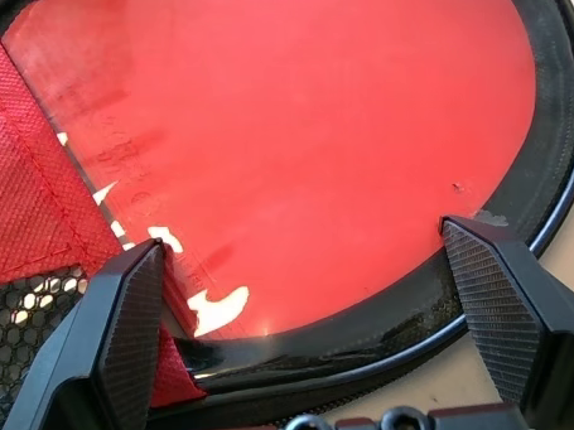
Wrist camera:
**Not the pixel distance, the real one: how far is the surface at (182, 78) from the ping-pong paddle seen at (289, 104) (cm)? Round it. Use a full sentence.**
The estimated distance from the ping-pong paddle seen at (289, 104) to the surface at (182, 78) is 3 cm.

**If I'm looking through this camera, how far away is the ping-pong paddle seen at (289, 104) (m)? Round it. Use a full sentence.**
The ping-pong paddle seen at (289, 104) is at a depth of 0.14 m.

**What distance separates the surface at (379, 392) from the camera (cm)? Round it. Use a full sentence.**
Along the camera's viewing axis, the surface at (379, 392) is 12 cm out.

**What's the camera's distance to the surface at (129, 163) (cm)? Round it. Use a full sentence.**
Seen from the camera, the surface at (129, 163) lies at a depth of 14 cm.

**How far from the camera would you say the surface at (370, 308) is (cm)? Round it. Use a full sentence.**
The range from the camera to the surface at (370, 308) is 12 cm.

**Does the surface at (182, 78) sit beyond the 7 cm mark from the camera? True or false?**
True

